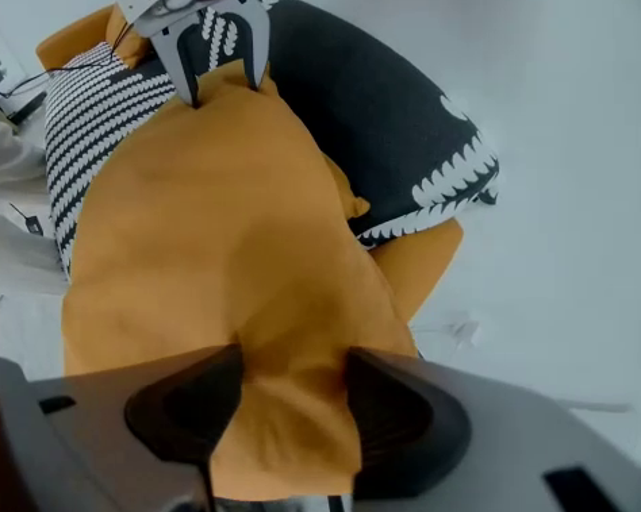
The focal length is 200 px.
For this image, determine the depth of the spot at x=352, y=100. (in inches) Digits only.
10
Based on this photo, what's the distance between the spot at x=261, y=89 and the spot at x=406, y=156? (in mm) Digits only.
208
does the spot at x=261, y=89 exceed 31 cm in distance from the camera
no
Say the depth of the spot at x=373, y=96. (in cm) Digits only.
25
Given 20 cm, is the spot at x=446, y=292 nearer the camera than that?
no
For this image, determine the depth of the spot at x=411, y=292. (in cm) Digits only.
28
